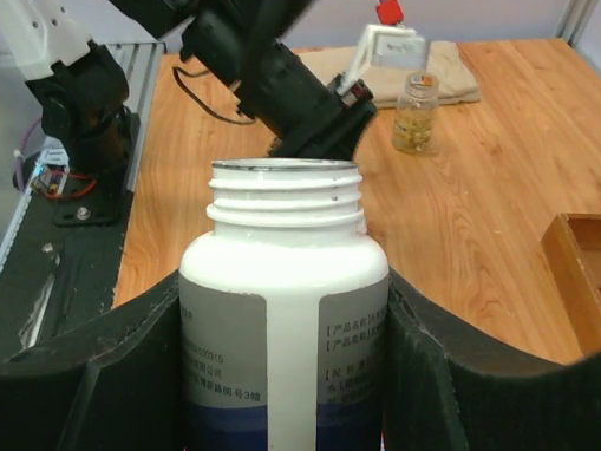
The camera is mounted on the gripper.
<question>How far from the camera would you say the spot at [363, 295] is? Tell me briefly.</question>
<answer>Depth: 0.096 m.</answer>
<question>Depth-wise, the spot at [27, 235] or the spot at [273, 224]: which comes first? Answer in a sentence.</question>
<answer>The spot at [273, 224] is the nearer one.</answer>
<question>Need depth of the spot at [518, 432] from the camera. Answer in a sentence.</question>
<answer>It's 0.049 m away.</answer>
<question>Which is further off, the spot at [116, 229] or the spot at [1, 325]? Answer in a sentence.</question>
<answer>The spot at [116, 229] is the more distant one.</answer>
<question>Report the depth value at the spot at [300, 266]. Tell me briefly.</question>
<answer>Maybe 0.091 m.</answer>
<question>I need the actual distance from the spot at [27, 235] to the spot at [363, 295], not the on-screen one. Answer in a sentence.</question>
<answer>They're about 0.504 m apart.</answer>
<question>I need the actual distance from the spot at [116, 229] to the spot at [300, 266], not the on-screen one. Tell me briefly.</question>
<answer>Approximately 0.462 m.</answer>
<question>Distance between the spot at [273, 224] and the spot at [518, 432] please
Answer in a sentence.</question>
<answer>It's about 0.058 m.</answer>
